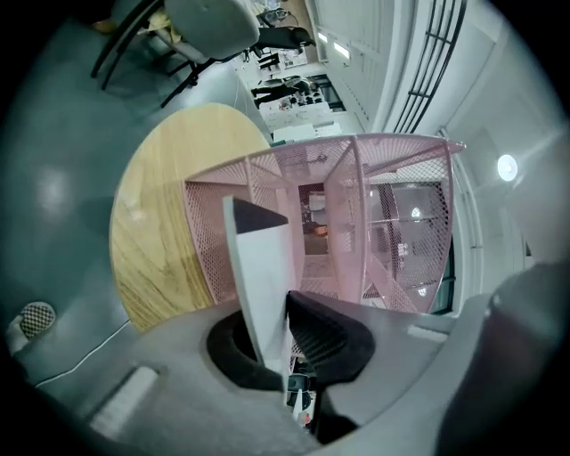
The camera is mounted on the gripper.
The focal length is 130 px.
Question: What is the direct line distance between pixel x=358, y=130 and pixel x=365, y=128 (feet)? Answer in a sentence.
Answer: In the real scene, pixel x=358, y=130 and pixel x=365, y=128 are separated by 0.6 ft, point to point.

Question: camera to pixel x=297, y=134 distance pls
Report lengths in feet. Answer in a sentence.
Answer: Seen from the camera, pixel x=297, y=134 lies at a depth of 8.9 ft.

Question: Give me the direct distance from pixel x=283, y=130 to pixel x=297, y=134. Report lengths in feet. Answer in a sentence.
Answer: The distance separating pixel x=283, y=130 and pixel x=297, y=134 is roughly 1.2 ft.

